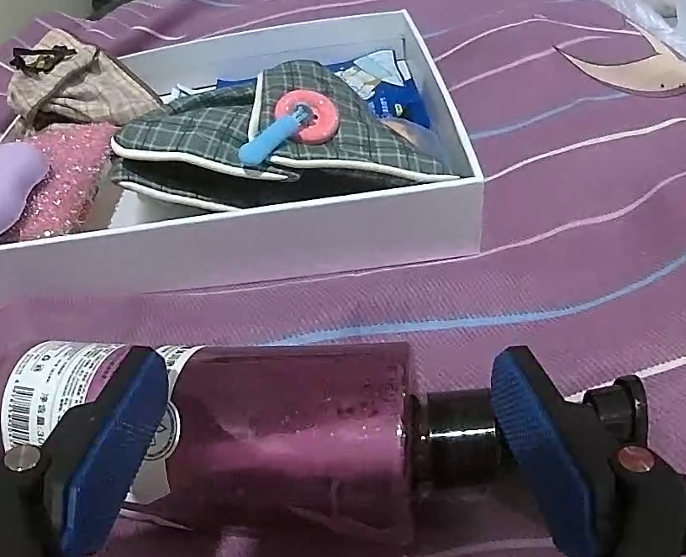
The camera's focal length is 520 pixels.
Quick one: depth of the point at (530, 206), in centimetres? 21.2 centimetres.
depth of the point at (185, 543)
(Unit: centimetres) 12.7 centimetres.
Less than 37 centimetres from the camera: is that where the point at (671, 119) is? Yes.
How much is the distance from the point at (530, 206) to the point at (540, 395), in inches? 5.4 inches.
